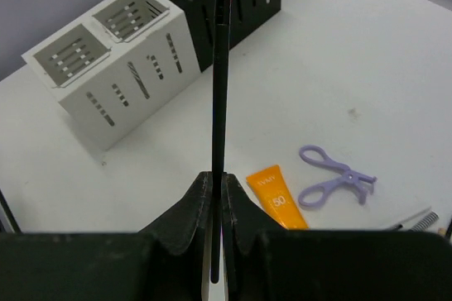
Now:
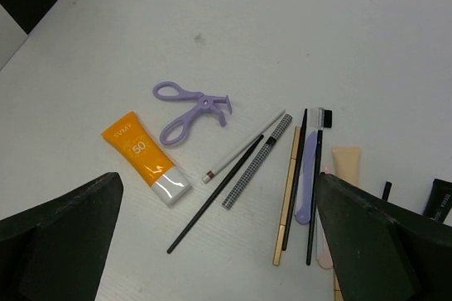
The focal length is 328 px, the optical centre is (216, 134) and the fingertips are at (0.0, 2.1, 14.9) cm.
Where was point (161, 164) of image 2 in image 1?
[296, 223]
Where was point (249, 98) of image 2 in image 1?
[393, 184]
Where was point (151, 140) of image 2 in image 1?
[290, 197]
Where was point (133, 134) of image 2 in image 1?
[275, 187]
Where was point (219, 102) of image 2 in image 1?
[364, 181]
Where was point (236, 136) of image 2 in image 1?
[373, 218]
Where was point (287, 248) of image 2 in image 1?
out of view
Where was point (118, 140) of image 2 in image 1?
[261, 189]
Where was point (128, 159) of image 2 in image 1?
[267, 209]
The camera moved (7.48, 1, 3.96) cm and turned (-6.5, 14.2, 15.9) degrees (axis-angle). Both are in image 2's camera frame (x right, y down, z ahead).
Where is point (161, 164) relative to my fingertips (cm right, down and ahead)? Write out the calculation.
Same point in image 1: (296, 223)
Lens distortion: small
Without the rotation = (296, 223) rotated by (6.5, -14.2, -15.9) degrees = (228, 169)
Parallax in x = 228 − 161 = 67 px
Pixels from centre = 228 − 216 = 12 px
Depth = (focal length × move right − pixels from centre × move ahead) ÷ parallax = (328 × 7.48 − 12 × 3.96) ÷ 67 = (2453.44 − 47.52) ÷ 67 = 2405.92 ÷ 67 = 35.9 cm
Right of the camera = (x − centre x) × depth ÷ focal length = (161 − 216) × 35.9 ÷ 328 = -6.0 cm
Down from the camera = (y − centre y) × depth ÷ focal length = (164 − 134) × 35.9 ÷ 328 = 3.3 cm
Offset = (right, down, depth) − fingertips = (-6.0, 3.3, 35.9) − (0.0, 2.1, 14.9) = (-6.0, 1.2, 21.0) cm
Is that point where the fingertips would close? no
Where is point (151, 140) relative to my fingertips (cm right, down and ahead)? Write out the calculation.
Same point in image 1: (290, 197)
Lens distortion: small
Without the rotation = (290, 197) rotated by (6.5, -14.2, -15.9) degrees = (217, 147)
Parallax in x = 217 − 151 = 66 px
Pixels from centre = 217 − 216 = 1 px
Depth = (focal length × move right − pixels from centre × move ahead) ÷ parallax = (328 × 7.48 − 1 × 3.96) ÷ 66 = (2453.44 − 3.96) ÷ 66 = 2449.48 ÷ 66 = 37.1 cm
Right of the camera = (x − centre x) × depth ÷ focal length = (151 − 216) × 37.1 ÷ 328 = -7.4 cm
Down from the camera = (y − centre y) × depth ÷ focal length = (140 − 134) × 37.1 ÷ 328 = 0.7 cm
Offset = (right, down, depth) − fingertips = (-7.4, 0.7, 37.1) − (0.0, 2.1, 14.9) = (-7.4, -1.4, 22.2) cm
Is that point where the fingertips would close? no
